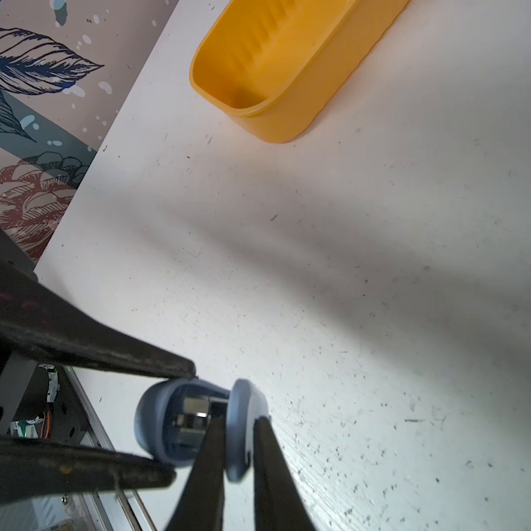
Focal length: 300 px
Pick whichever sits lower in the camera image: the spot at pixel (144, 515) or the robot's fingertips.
the spot at pixel (144, 515)

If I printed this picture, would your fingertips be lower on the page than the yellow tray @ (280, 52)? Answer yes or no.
yes

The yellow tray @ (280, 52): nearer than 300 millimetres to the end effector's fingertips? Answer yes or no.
no

